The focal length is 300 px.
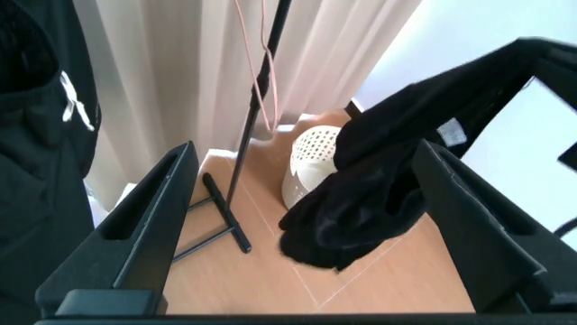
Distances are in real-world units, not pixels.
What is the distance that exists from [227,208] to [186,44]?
2.297 ft

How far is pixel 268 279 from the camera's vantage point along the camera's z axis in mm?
1220

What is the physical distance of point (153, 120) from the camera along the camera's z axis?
1.004 metres

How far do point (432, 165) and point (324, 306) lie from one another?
1241 millimetres

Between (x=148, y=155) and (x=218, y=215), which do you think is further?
(x=218, y=215)

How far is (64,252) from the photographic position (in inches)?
22.27

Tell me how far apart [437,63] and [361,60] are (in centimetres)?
32.9

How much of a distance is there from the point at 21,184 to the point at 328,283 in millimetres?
1141

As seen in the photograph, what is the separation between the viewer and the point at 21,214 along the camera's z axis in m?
0.440

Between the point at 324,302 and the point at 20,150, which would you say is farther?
the point at 324,302

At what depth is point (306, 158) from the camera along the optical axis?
1490mm

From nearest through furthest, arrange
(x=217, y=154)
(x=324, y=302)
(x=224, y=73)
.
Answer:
(x=224, y=73) < (x=324, y=302) < (x=217, y=154)

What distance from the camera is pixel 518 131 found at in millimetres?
1101

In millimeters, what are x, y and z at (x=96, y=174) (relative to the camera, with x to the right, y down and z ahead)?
(-633, 43, 976)

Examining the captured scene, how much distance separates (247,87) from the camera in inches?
42.92

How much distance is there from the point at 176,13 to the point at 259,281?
39.24 inches

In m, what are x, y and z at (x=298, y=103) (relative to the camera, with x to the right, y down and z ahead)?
(0.067, -0.289, 1.454)

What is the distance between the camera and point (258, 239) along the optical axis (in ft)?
4.262

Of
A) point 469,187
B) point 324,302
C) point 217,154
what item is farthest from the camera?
point 217,154

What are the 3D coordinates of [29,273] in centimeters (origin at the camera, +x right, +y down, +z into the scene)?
(-42.6, 18.7, 48.6)

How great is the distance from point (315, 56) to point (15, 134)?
100.5cm

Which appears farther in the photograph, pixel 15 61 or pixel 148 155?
pixel 148 155

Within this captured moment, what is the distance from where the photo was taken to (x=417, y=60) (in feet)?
4.300
